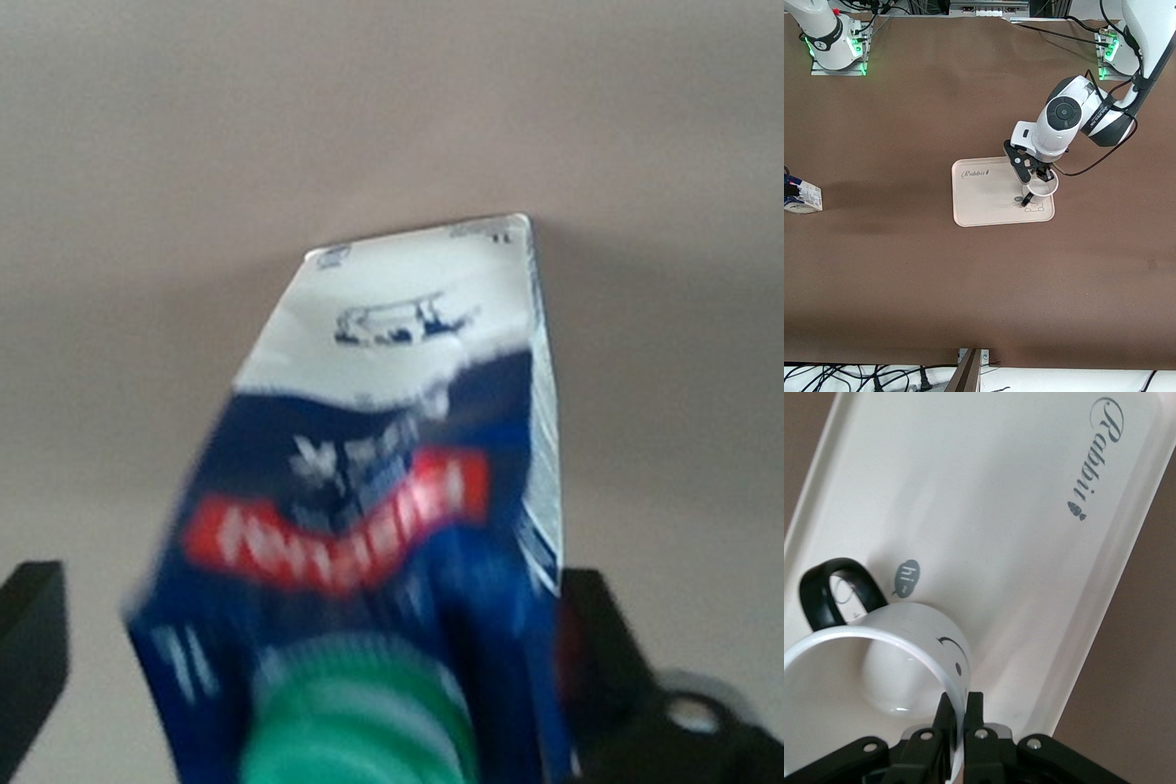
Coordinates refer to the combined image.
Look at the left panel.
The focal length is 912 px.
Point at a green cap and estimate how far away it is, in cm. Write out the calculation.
Location: (360, 743)
Edges: (250, 730), (471, 730)
Size in the image = 471 - 250 = 221 px
True size ≈ 3.3 cm
Depth = focal length * true size / size in the image = 912 * 3.3 / 221 = 13.6 cm
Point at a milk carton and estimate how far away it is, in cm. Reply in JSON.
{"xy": [386, 519], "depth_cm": 16.3}
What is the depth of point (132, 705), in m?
0.385
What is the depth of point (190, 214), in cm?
30.1
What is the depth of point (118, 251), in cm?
30.8
